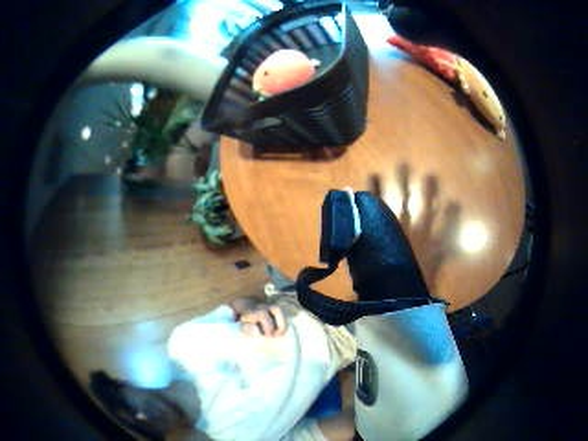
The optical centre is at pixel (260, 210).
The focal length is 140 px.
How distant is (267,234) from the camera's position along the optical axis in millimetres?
313

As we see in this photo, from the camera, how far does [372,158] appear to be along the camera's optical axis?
0.173m

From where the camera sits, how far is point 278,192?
0.985 ft

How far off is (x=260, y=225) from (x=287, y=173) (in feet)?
0.430

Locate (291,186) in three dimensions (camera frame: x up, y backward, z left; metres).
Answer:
(0.049, -0.279, -0.060)

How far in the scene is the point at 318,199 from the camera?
0.239 meters

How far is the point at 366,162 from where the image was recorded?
0.180 metres

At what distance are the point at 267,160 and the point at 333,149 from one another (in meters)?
0.153

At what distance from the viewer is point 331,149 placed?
0.722 ft

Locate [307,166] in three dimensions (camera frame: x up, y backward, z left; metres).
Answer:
(0.084, -0.254, -0.088)

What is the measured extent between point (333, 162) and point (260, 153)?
185mm

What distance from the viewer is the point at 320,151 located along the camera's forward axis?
0.770ft

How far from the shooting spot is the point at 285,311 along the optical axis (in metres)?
0.356

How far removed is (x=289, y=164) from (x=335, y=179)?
101 mm

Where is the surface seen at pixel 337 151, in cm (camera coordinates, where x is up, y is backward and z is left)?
(10.1, -21.3, -12.9)

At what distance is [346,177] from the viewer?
0.672ft
